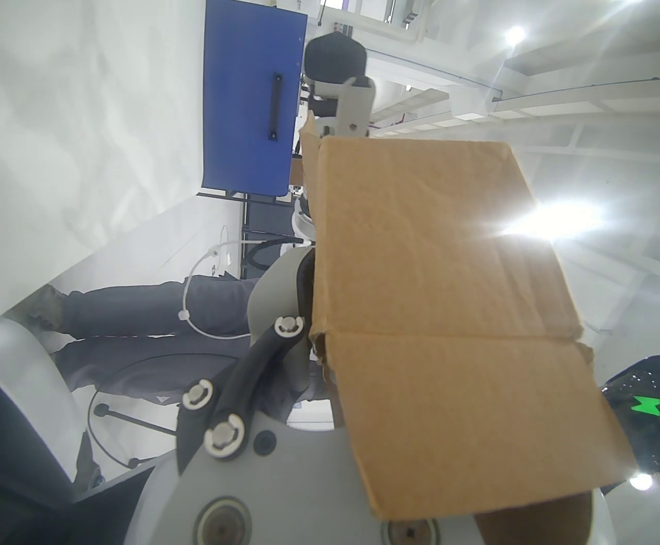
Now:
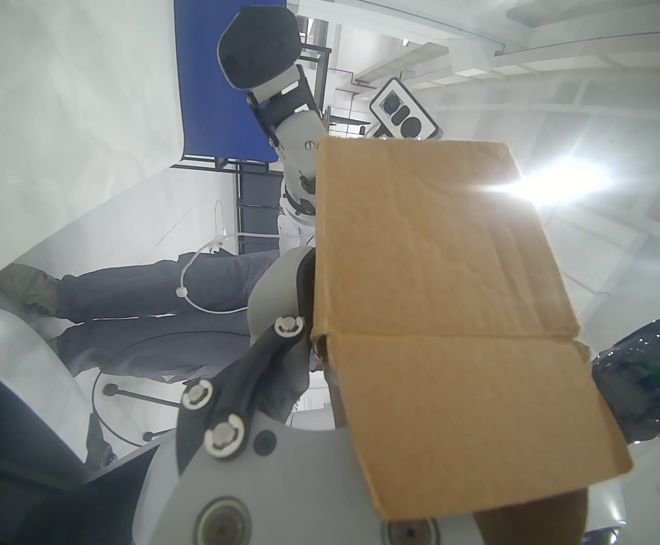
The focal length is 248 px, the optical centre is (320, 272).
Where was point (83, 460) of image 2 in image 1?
[72, 480]
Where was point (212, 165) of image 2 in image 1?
[222, 193]
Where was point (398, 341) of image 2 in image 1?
moved
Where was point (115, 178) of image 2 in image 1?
[142, 208]
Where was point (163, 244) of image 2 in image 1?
[168, 266]
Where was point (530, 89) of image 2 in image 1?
[527, 132]
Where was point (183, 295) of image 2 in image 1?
[185, 318]
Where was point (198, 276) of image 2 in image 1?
[202, 299]
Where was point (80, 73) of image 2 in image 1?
[122, 117]
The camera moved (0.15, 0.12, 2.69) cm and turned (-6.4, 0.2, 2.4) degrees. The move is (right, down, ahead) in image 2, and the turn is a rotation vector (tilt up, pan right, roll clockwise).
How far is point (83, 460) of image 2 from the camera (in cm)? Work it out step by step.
In image 1: (72, 480)
Lens distortion: too large to triangulate
Estimated depth ≈ 54.5 cm
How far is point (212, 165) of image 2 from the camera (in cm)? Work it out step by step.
In image 1: (222, 193)
Lens distortion: small
Without the rotation = (222, 193) rotated by (6.4, -0.2, -2.4) degrees = (213, 166)
Parallax in x = 213 − 212 = 1 px, too small to triangulate
Estimated depth ≈ 182.6 cm
